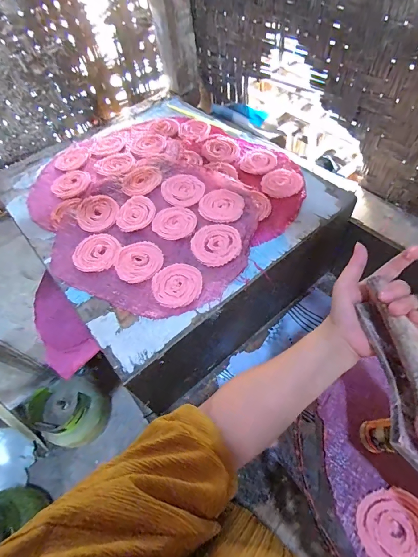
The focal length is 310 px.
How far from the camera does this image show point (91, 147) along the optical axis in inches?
29.32

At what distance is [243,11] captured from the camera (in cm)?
78.2

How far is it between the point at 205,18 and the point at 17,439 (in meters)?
1.684

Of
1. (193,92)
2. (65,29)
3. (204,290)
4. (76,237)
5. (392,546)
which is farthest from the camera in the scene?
(193,92)

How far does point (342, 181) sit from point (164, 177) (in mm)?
495

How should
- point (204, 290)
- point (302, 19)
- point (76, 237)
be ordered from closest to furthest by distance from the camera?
point (204, 290), point (76, 237), point (302, 19)

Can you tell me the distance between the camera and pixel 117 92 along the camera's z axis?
99.8 centimetres

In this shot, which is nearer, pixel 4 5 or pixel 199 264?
pixel 199 264

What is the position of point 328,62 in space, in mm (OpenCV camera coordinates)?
(270, -489, 693)

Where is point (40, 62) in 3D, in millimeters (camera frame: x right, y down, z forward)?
(-467, -599, 849)

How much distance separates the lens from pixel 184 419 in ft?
1.066

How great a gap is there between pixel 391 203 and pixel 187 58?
76.4 centimetres

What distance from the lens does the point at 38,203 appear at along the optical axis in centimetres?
65.9

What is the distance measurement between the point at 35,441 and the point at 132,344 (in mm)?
1205

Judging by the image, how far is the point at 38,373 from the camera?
1.384 metres

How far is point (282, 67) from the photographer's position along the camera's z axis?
42.29 inches

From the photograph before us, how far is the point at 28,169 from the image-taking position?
0.729 meters

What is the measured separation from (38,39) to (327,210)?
88.3 centimetres

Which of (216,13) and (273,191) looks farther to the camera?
(216,13)

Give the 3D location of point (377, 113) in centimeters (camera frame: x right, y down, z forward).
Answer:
(36.7, -35.9, 66.8)

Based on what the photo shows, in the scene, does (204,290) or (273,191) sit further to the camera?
(273,191)

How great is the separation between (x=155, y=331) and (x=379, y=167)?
661 mm

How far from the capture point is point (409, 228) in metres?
0.705
